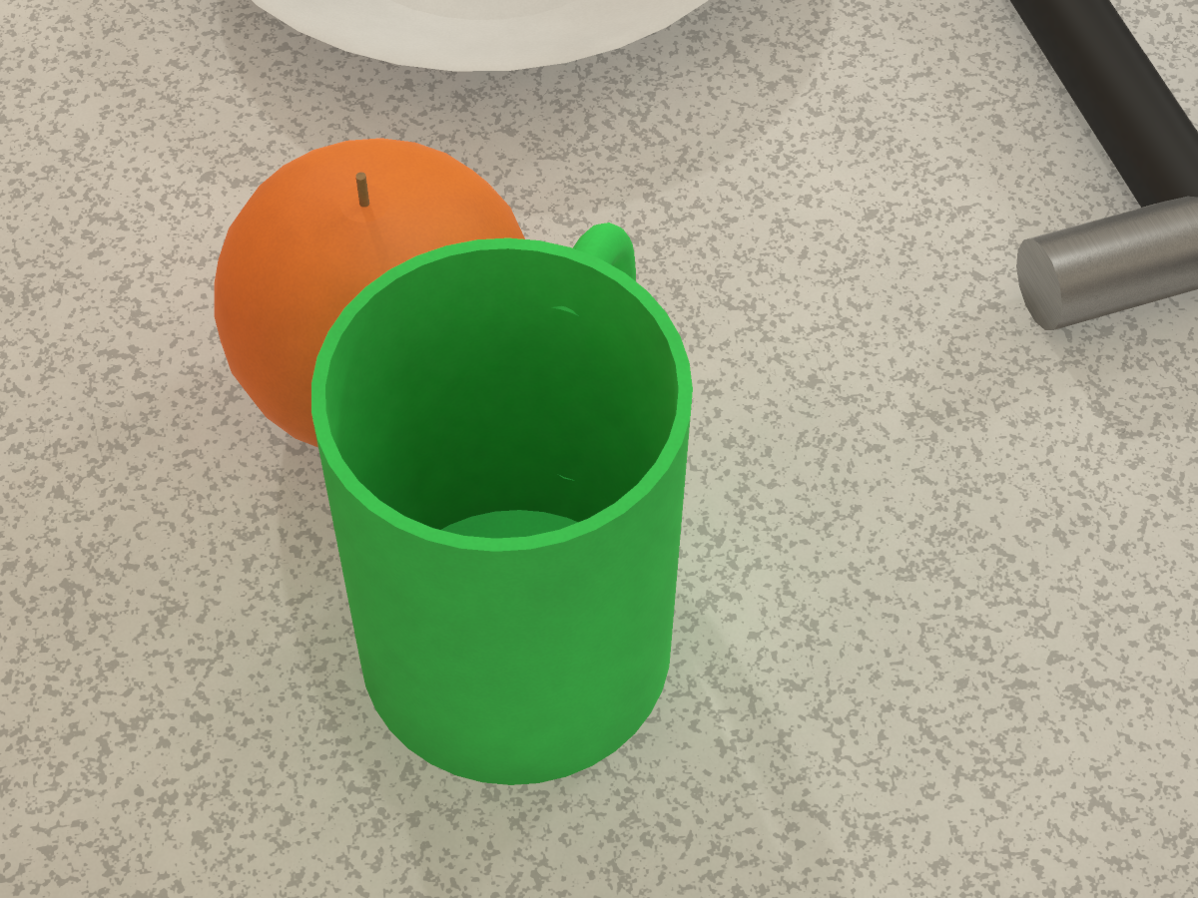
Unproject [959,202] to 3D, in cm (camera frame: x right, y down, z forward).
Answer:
(10.7, -7.3, 60.0)

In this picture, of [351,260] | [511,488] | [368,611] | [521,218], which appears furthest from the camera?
[521,218]

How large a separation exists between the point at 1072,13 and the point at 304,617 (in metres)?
0.294

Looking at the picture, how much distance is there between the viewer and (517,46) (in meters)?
0.612

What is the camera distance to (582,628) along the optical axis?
436mm

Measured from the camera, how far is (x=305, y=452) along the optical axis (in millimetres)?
549

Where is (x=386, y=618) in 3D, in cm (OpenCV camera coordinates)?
(-4.7, 3.7, 44.4)

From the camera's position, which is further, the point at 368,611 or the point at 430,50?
the point at 430,50

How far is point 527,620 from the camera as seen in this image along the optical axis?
0.426m

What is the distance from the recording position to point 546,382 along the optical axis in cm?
48.4

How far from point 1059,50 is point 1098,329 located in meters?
0.094

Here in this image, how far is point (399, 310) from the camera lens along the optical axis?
0.448 m

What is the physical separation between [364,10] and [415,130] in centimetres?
4.6

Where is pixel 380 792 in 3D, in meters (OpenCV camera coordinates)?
(-0.054, 0.084, 0.495)

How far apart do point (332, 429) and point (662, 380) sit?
0.239 feet

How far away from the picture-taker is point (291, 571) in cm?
52.9

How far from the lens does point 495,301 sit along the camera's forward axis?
1.505 ft

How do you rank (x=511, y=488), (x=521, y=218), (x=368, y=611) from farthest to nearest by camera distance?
(x=521, y=218) > (x=511, y=488) > (x=368, y=611)

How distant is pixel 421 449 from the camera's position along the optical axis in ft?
1.628

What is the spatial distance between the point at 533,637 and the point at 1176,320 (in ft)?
0.795

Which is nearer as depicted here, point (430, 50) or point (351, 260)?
point (351, 260)

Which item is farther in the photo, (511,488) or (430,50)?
(430,50)

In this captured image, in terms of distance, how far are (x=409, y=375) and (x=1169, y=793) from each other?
213 millimetres
